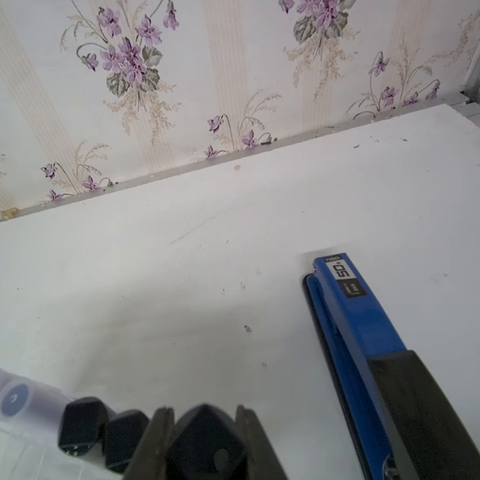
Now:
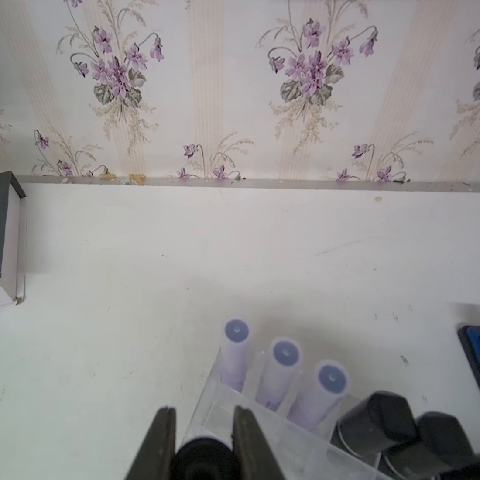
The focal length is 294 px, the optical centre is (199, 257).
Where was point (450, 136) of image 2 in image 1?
[295, 84]
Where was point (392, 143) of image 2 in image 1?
[242, 108]
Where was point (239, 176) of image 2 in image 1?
[111, 182]
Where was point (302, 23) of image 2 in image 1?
[94, 14]
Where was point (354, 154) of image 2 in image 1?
[211, 129]
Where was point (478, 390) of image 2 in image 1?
[318, 340]
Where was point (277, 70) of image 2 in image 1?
[94, 68]
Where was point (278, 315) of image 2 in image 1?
[126, 318]
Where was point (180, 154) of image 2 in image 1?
[41, 177]
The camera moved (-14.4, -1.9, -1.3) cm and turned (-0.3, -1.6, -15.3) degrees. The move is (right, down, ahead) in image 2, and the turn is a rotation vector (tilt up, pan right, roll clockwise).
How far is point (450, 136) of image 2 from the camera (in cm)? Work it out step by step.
In image 1: (295, 84)
Lens distortion: small, but non-square pixels can throw off triangulation
Depth: about 37.7 cm
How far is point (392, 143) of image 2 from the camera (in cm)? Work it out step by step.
In image 1: (242, 108)
Lens distortion: small, but non-square pixels can throw off triangulation
Depth: about 39.0 cm
